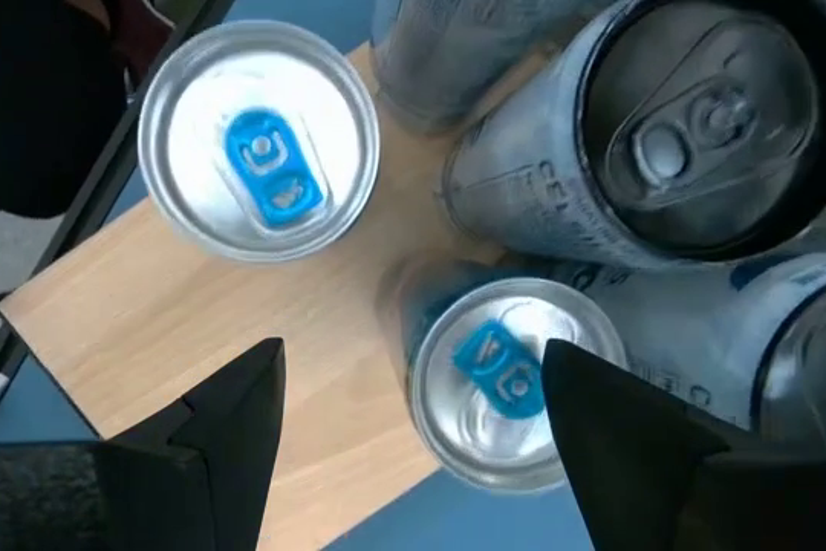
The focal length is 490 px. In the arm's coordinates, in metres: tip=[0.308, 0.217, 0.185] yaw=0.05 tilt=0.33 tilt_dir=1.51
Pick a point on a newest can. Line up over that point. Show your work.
Newest can: at (741, 331)
Going straight down, the gripper lands at: (423, 357)
Offset right in the picture ≈ 0.063 m
Offset up in the picture ≈ 0.009 m
Picture right, in the arm's axes = (cos(yaw), sin(yaw)) = (cos(0.05), sin(0.05)) = (0.999, 0.050)
Picture up, in the arm's axes = (-sin(yaw), cos(yaw)) = (-0.050, 0.999)
Move = offset right * picture right + offset up * picture up = 0.063 * (0.999, 0.050) + 0.009 * (-0.050, 0.999) = (0.062, 0.012) m
Target = tip + move = (0.308, 0.217) + (0.062, 0.012) = (0.370, 0.229) m
Length of the move = sqrt(0.062^2 + 0.012^2) = 0.063 m
Already lined up (within 0.02 m)? 0.063 >= 0.02, so no
